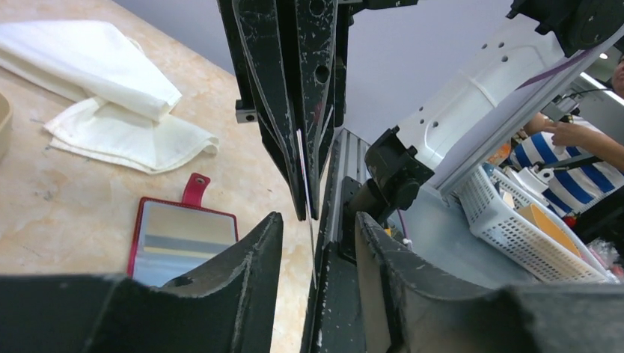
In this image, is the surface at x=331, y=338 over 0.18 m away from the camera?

yes

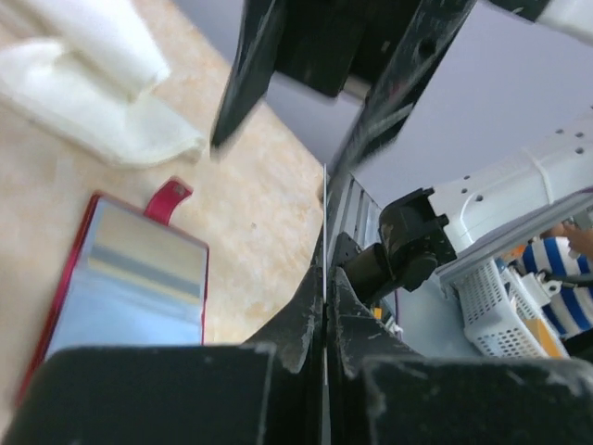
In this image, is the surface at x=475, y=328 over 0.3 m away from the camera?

yes

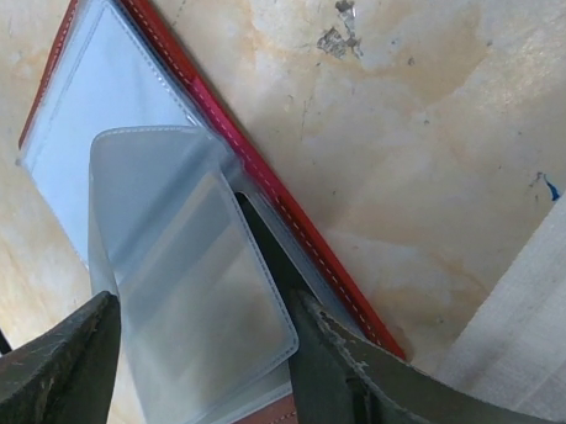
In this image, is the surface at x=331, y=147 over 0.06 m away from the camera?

yes

